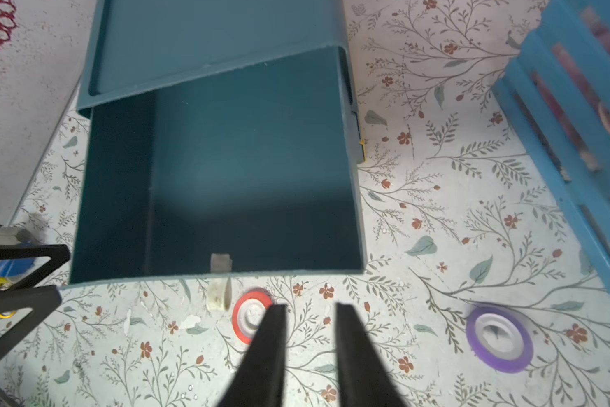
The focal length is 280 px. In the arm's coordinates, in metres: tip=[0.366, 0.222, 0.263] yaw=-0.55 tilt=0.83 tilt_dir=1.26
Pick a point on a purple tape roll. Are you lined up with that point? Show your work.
Purple tape roll: at (508, 359)
Going straight down, the gripper lands at: (363, 283)
Error right in the picture ≈ 0.137 m
Error up in the picture ≈ -0.061 m
Picture right, in the arm's axes = (cos(yaw), sin(yaw)) = (cos(-0.55), sin(-0.55)) = (0.853, -0.523)
Picture up, in the arm's axes = (-sin(yaw), cos(yaw)) = (0.523, 0.853)
Move = error right × picture right + error up × picture up = 0.137 × (0.853, -0.523) + (-0.061) × (0.523, 0.853) = (0.085, -0.124) m
New position = tip + move = (0.366, 0.222) + (0.085, -0.124) = (0.451, 0.098) m
Distance to move = √(0.085² + (-0.124)²) = 0.150 m
Lined up (within 0.02 m)? 0.150 ≥ 0.02, so no
